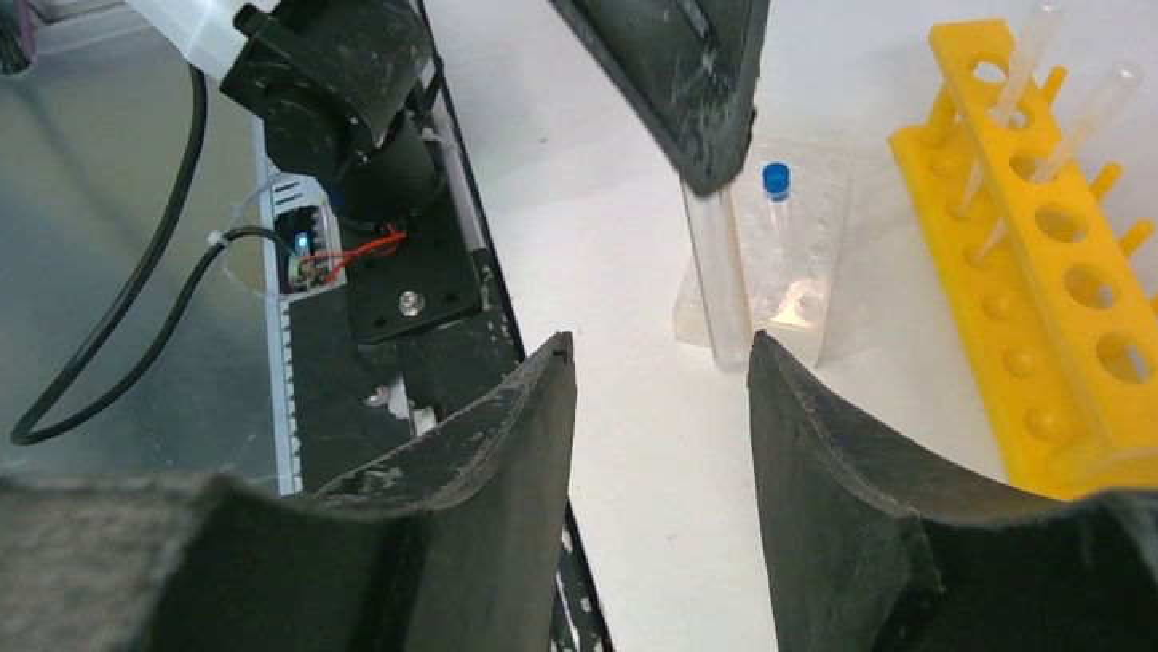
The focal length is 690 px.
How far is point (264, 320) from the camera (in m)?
0.391
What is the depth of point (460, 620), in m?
0.064
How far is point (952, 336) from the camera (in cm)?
36.6
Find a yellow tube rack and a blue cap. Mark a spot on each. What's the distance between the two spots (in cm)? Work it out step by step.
Yellow tube rack: pixel (1085, 381), depth ~ 25.6 cm
Blue cap: pixel (775, 171), depth ~ 31.9 cm
Difference in the image plane ~ 13.8 cm
Depth difference = 31.9 - 25.6 = 6.3 cm
Total distance = sqrt(difference in the image plane**2 + depth difference**2) = sqrt(13.8**2 + 6.3**2) = 15.2 cm
